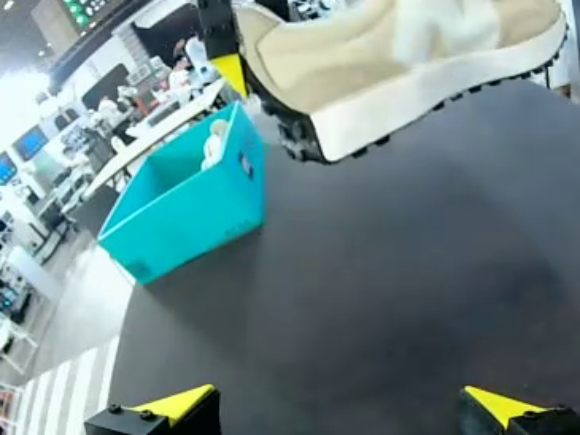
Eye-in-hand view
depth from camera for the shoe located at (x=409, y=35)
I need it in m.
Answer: It's 0.172m away.
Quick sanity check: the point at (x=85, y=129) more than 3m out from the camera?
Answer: yep
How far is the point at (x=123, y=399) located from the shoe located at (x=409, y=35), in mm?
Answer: About 577mm apart.
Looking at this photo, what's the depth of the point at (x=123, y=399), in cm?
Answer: I'd estimate 43.1cm.
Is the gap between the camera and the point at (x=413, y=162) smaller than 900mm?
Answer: yep
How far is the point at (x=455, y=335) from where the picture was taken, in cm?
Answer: Approximately 28.0cm.
